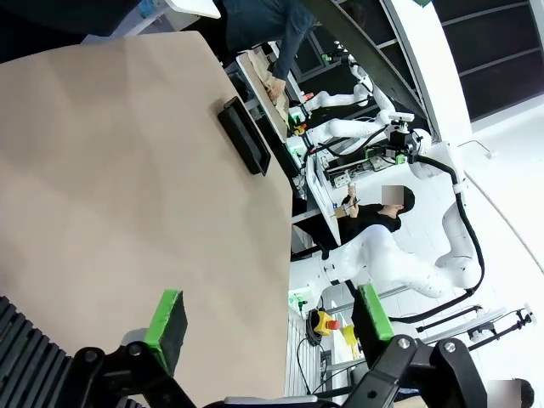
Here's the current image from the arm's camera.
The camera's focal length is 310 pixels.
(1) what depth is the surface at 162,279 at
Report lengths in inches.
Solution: About 12.8 inches.
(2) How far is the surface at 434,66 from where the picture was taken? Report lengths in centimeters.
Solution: About 385.8 centimeters.
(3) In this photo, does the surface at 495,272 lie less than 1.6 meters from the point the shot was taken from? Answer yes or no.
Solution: No.
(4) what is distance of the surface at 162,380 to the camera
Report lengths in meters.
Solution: Depth: 0.086 meters.
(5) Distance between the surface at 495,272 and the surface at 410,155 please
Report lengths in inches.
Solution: Straight line: 109.6 inches.
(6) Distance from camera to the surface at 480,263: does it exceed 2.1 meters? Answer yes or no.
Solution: No.
